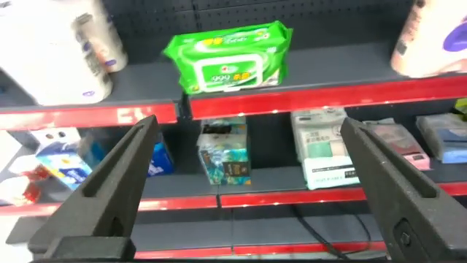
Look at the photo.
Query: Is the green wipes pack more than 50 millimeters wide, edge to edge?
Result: yes
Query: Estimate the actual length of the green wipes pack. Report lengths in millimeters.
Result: 188 millimeters
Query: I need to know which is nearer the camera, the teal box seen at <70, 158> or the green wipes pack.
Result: the green wipes pack
